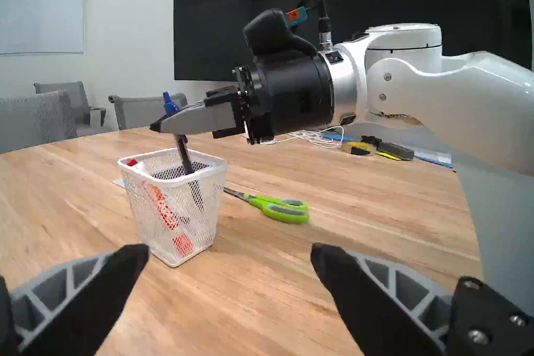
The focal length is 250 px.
Could you tell me the width of the pen holder? Round it. 4 in
Please estimate how far the scissors at (284, 209) lies from the pen holder at (174, 206). Round it. 8 in
